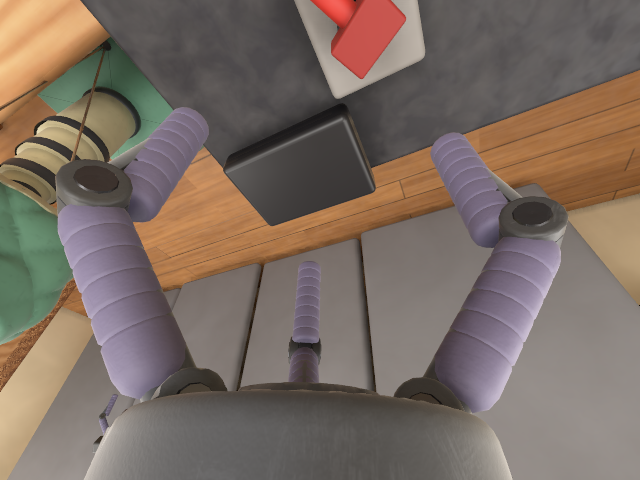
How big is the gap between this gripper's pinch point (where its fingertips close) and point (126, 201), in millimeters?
78

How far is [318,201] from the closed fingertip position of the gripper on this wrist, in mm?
356

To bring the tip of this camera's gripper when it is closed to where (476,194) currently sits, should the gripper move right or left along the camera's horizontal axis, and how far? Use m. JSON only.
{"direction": "right", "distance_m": 0.048}

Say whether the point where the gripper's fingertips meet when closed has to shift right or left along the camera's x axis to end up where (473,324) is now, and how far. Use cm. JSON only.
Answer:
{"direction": "right", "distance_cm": 3.5}

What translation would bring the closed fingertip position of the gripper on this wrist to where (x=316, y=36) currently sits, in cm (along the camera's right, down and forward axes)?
(-0.3, -21.0, 18.2)

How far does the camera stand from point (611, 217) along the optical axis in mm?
1402

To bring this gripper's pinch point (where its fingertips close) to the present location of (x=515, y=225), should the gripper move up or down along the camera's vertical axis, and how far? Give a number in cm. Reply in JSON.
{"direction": "down", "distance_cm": 1.8}

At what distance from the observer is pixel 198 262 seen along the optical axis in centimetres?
197.2

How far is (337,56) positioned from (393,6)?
58 millimetres

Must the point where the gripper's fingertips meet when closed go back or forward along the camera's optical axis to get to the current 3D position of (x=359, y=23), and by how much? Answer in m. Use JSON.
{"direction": "forward", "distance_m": 0.109}

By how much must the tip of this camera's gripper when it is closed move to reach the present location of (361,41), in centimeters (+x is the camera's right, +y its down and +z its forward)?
(3.9, -15.8, 11.9)

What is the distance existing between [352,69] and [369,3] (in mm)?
50

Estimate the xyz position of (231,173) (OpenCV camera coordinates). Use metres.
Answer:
(-0.144, -0.108, 0.442)

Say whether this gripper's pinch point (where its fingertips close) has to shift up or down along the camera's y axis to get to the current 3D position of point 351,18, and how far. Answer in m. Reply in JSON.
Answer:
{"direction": "up", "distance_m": 0.171}

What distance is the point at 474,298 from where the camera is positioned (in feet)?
0.210

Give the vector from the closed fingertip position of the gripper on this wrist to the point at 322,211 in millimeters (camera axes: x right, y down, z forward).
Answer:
(16, -142, 1438)

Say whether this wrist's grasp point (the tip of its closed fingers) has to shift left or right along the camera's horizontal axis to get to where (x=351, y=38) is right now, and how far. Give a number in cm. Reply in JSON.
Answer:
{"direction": "right", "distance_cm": 3.0}

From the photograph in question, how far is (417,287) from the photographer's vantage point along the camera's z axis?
1228 millimetres

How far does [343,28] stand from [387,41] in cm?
4.2

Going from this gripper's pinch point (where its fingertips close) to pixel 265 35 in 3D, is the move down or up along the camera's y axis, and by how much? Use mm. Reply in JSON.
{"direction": "up", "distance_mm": 237}
